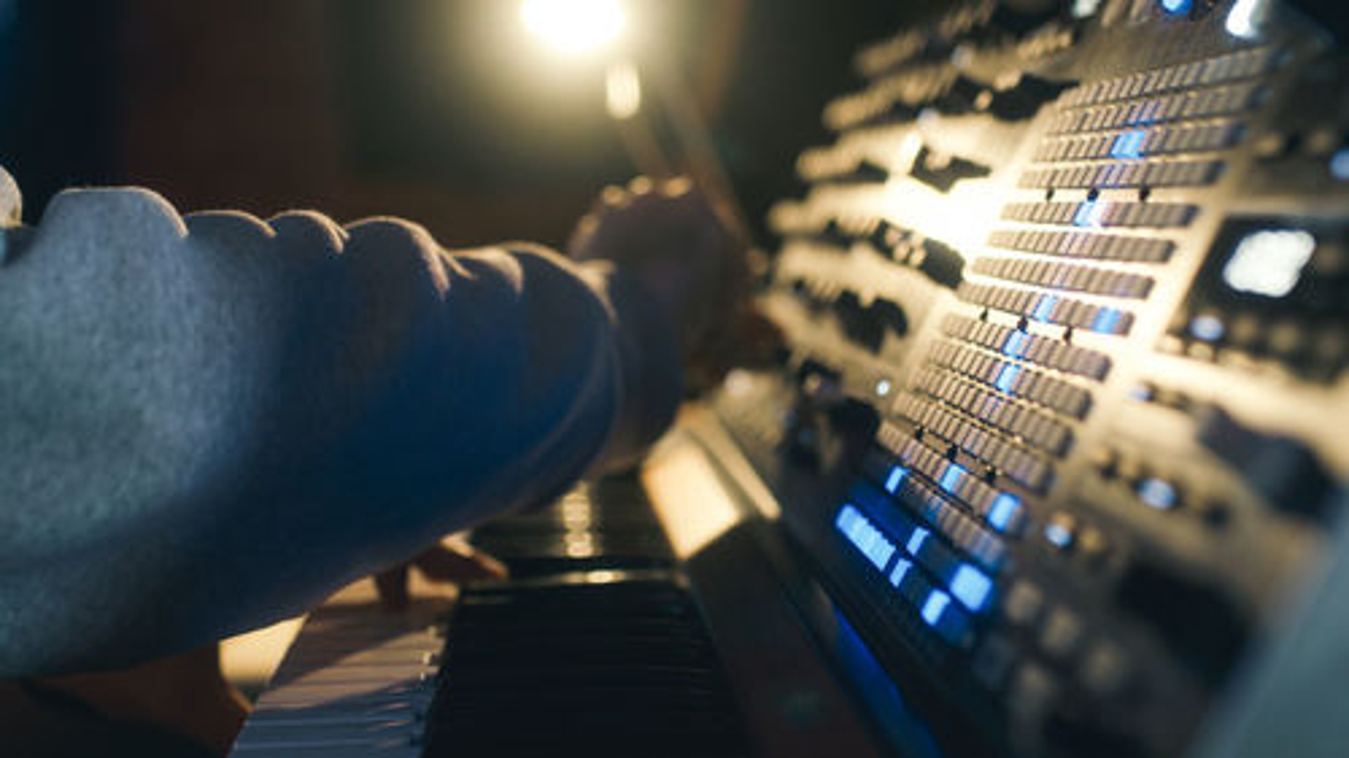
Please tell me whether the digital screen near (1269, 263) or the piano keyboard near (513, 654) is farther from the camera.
the piano keyboard
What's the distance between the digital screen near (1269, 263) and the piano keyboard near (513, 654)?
about 26.6 cm
